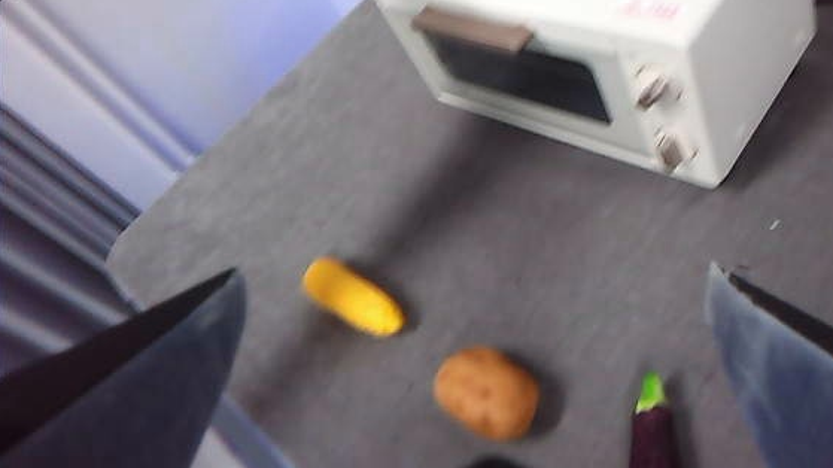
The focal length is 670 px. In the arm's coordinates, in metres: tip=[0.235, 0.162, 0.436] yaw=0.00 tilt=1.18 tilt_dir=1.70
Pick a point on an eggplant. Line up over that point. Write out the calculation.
Eggplant: pixel (654, 459)
Where the gripper would land: below the picture
Gap right in the picture ≈ 0.006 m
Gap up in the picture ≈ 0.110 m
Picture right, in the arm's axes = (cos(yaw), sin(yaw)) = (cos(0.00), sin(0.00)) = (1.000, 0.000)
Picture up, in the arm's axes = (-sin(yaw), cos(yaw)) = (0.000, 1.000)
Move = gap right * picture right + gap up * picture up = 0.006 * (1.000, 0.000) + 0.110 * (0.000, 1.000) = (0.006, 0.110) m
Goal = tip + move = (0.235, 0.162) + (0.006, 0.110) = (0.241, 0.272) m
Length of the move = sqrt(0.006^2 + 0.110^2) = 0.110 m
Lined up before the move (within 0.02 m)? 0.110 >= 0.02, so no
